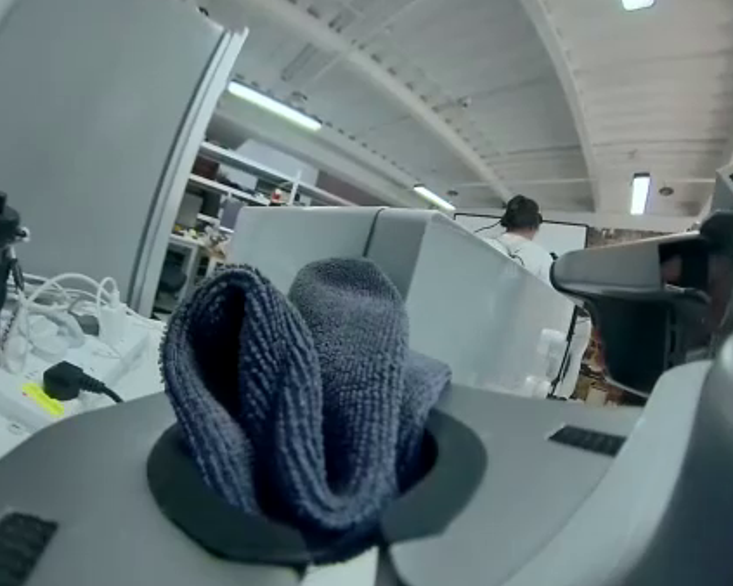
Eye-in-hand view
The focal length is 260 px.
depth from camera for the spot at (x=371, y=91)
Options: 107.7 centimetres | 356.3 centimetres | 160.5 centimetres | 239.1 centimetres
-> 239.1 centimetres
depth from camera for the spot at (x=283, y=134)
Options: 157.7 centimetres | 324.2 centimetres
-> 324.2 centimetres
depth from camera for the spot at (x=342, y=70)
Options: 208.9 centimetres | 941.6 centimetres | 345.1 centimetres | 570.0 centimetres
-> 208.9 centimetres
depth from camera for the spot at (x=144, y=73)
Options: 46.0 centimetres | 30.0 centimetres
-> 30.0 centimetres
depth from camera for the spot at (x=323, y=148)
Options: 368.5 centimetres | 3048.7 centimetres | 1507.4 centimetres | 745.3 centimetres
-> 368.5 centimetres
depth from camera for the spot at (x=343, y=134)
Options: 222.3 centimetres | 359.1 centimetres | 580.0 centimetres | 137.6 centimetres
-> 359.1 centimetres
